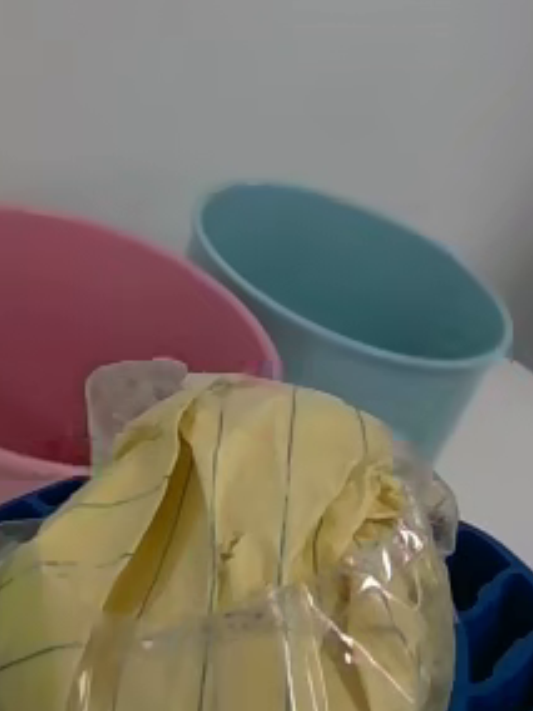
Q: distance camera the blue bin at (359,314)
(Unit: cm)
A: 55.2 centimeters
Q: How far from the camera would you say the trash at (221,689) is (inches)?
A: 3.4 inches
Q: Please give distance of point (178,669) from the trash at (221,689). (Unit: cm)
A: 0.4 centimeters
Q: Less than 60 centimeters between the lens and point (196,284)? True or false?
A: True
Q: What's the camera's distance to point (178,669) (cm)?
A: 8.8 centimeters
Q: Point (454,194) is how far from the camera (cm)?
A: 82.2 centimeters
